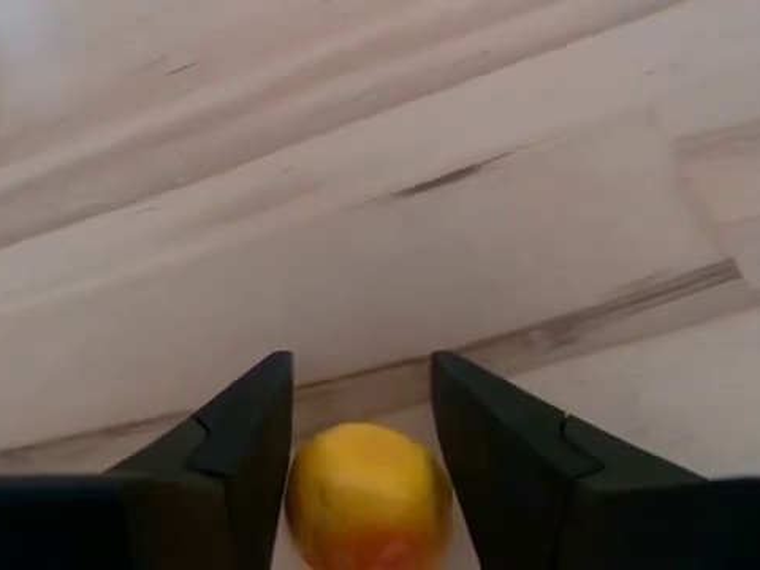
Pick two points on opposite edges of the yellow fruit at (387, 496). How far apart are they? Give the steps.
Physical span ~ 2.9 cm
Edges: (287, 496), (450, 496)
Apparent span = 450 - 287 = 163 px
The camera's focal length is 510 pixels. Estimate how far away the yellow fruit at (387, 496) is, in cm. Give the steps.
Depth = focal length * physical span / apparent span = 510 * 2.9 / 163 = 9.1 cm
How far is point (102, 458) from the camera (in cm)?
11.9
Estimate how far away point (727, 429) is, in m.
0.099
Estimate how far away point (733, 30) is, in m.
0.112
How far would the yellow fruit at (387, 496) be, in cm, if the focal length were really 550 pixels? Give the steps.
Depth = focal length * physical span / apparent span = 550 * 2.9 / 163 = 9.8 cm
